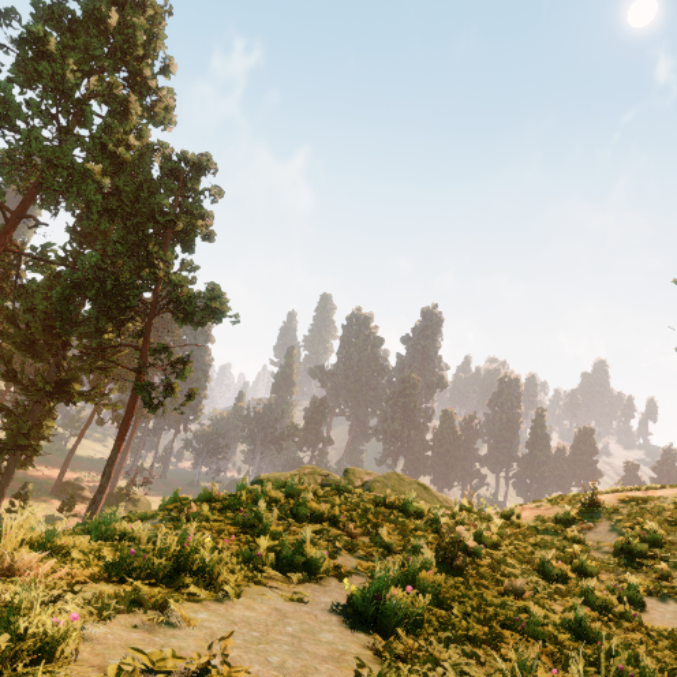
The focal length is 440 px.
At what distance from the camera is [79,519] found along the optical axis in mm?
50715

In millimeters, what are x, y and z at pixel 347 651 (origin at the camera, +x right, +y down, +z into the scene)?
(61, 2148, 2842)

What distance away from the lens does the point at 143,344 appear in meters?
30.8

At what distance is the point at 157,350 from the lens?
28.8 m

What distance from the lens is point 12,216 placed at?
31139 mm

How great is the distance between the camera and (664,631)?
20.7 feet

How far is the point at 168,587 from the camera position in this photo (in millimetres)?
3461

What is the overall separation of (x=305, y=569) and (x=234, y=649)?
9.21 feet

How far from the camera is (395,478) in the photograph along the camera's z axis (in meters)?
17.2

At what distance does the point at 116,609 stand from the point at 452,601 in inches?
162

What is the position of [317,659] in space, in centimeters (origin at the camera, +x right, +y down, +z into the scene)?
(-13, 196, 253)

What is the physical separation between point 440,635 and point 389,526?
5.13 m

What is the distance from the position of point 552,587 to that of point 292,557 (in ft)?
18.8

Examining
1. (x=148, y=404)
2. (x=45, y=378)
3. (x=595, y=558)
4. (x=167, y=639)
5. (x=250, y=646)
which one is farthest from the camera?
(x=45, y=378)

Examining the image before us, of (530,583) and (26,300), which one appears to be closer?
(530,583)

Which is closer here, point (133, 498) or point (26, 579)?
point (26, 579)

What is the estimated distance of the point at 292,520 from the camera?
763cm

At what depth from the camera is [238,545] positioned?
5.71 m

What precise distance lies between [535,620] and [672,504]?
34.0 ft

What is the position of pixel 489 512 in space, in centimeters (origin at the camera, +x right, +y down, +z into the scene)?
(447, 519, 1244)

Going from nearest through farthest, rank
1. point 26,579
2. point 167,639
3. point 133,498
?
point 167,639 < point 26,579 < point 133,498

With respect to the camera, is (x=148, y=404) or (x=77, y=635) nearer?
(x=77, y=635)

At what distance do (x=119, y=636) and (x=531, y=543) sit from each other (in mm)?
11049
